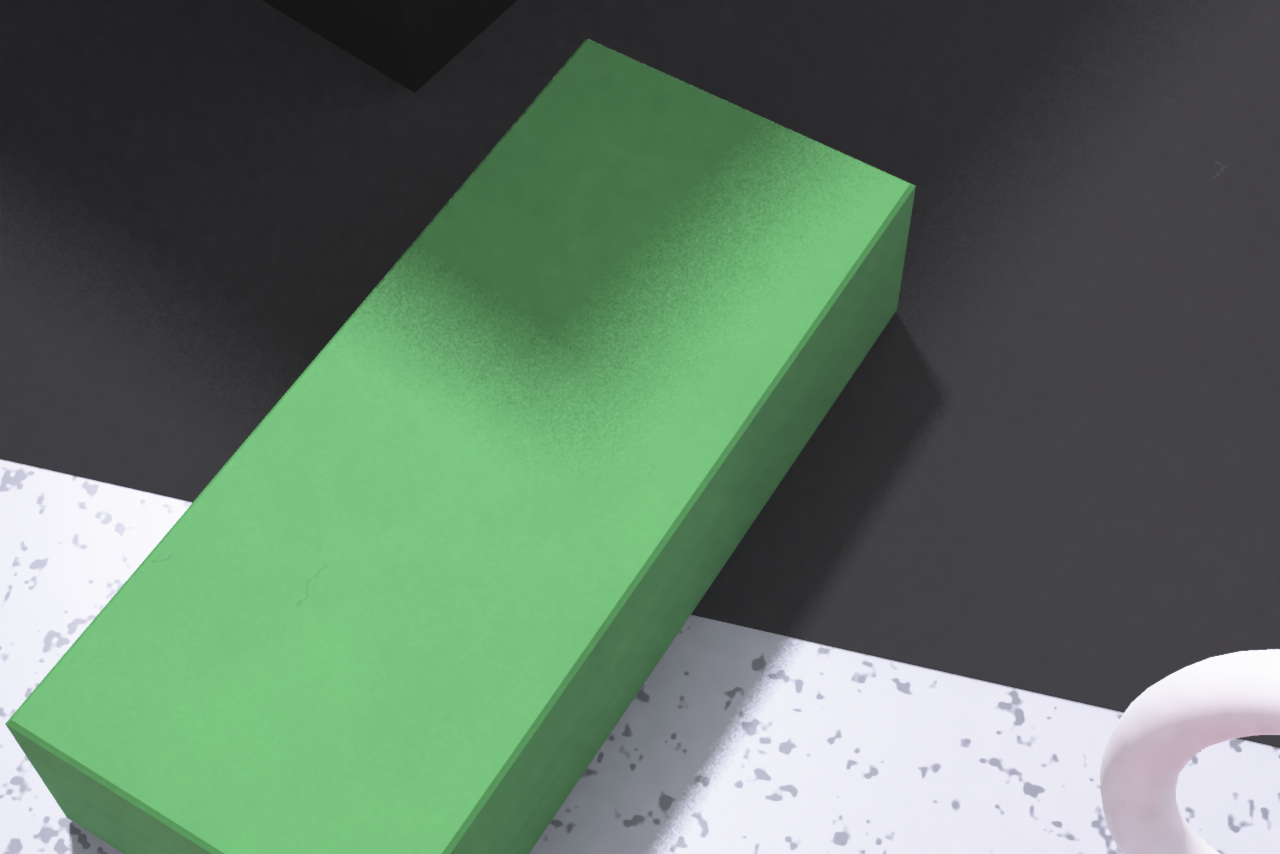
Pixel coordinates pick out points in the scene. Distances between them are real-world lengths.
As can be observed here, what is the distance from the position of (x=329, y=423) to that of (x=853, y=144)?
13.1 centimetres

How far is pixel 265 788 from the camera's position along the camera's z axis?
28.8 cm

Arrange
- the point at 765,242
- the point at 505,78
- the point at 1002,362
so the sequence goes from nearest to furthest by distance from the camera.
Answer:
1. the point at 765,242
2. the point at 1002,362
3. the point at 505,78

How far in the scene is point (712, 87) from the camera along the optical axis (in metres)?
0.41

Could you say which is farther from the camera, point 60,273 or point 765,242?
point 60,273

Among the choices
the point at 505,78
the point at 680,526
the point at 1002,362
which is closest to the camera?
the point at 680,526

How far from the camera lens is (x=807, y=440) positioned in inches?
14.20

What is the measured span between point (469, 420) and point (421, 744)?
5.5 cm

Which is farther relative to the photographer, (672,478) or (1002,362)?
(1002,362)

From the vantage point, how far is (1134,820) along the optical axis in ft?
0.89

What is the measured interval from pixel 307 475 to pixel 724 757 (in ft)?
0.27

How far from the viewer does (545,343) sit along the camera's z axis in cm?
32.9

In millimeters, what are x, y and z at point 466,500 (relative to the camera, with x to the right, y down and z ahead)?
(-27, 11, 313)

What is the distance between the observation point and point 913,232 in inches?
15.24

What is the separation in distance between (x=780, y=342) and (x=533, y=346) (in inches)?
1.56

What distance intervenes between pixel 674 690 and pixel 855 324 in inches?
2.78

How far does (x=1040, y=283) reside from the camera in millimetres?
380

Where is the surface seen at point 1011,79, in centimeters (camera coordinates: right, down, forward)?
(7.4, -6.9, 40.8)

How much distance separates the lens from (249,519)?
0.31 m

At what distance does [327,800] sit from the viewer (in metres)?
0.29

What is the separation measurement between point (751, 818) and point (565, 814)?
30mm

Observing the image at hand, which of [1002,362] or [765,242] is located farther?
[1002,362]

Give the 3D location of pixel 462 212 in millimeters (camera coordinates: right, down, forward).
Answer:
(-30, -36, 344)
